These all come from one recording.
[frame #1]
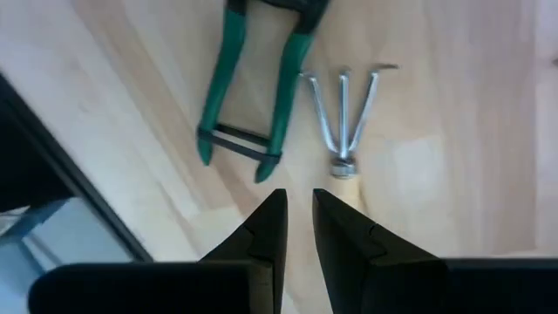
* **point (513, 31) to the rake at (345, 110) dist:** 8.0 centimetres
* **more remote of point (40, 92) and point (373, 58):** point (40, 92)
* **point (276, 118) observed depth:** 14.9 centimetres
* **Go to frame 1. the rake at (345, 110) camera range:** 15.2 centimetres
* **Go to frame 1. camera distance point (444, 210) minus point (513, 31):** 4.9 centimetres
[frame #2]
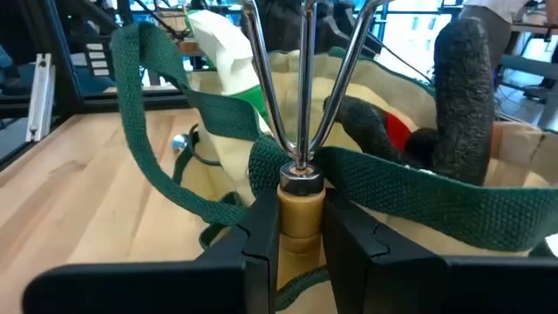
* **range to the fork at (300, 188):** 9.1 centimetres
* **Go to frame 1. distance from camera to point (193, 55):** 15.0 centimetres
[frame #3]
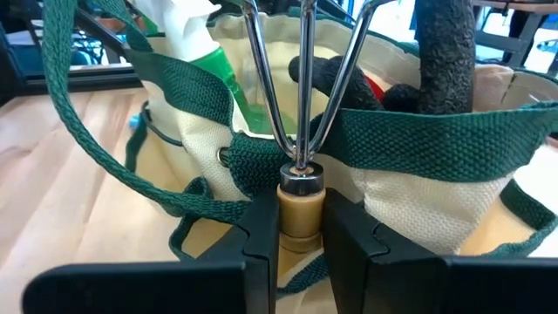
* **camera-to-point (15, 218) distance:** 23.4 centimetres
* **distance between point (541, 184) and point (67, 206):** 45.5 centimetres
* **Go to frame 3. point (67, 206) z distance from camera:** 24.7 centimetres
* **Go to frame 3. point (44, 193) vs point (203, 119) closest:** point (203, 119)
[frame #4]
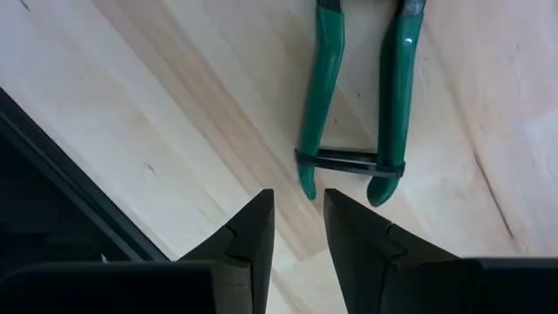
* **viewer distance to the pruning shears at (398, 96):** 12.2 centimetres
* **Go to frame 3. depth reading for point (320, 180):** 9.6 centimetres
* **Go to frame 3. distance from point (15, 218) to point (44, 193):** 3.2 centimetres
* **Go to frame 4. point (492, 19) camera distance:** 11.8 centimetres
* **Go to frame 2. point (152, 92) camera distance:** 55.4 centimetres
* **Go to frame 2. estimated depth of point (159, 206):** 29.0 centimetres
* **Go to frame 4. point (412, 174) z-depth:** 14.7 centimetres
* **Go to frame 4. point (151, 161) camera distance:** 15.5 centimetres
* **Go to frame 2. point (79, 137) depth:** 43.1 centimetres
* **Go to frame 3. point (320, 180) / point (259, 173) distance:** 2.7 centimetres
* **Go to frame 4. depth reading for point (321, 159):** 13.3 centimetres
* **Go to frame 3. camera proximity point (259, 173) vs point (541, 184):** point (259, 173)
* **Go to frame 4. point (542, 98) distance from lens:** 12.8 centimetres
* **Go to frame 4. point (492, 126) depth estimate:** 13.4 centimetres
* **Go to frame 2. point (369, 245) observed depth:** 6.6 centimetres
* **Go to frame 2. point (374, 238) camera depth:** 6.9 centimetres
